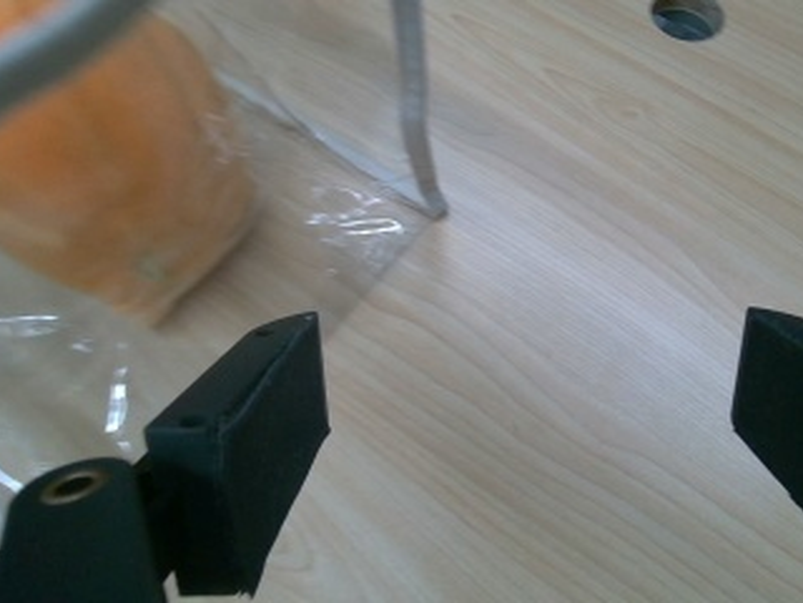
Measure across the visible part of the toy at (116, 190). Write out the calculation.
Actual size ≈ 10.4 cm
Edges: (17, 257), (227, 116)
Apparent size = √((227 - 17)² + (257 - 116)²) = 253 px
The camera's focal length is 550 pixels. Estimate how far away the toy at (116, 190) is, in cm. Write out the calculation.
Distance = focal length · actual size / apparent size = 550 · 10.4 / 253 = 22.6 cm
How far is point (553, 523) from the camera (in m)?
0.246
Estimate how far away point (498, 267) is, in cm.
29.3
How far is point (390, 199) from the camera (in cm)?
30.8
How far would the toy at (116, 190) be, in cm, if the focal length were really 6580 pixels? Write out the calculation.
Distance = focal length · actual size / apparent size = 6580 · 10.4 / 253 = 270.5 cm
